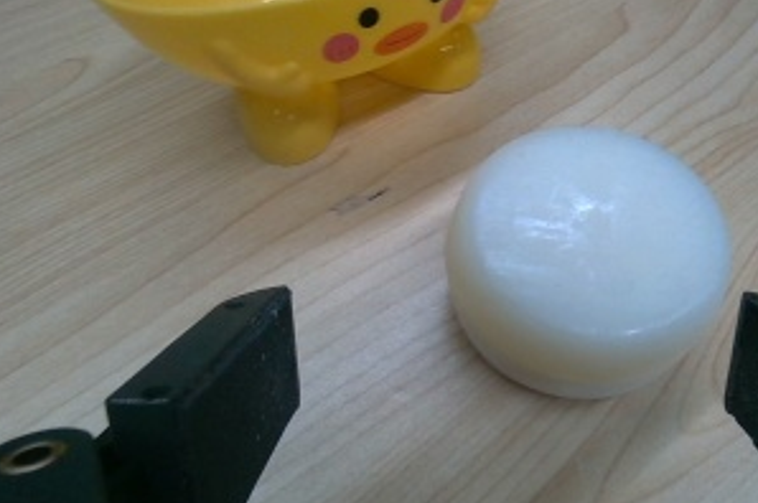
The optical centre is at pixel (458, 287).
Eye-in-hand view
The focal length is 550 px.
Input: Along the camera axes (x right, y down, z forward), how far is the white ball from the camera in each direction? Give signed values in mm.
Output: [29, -10, 122]
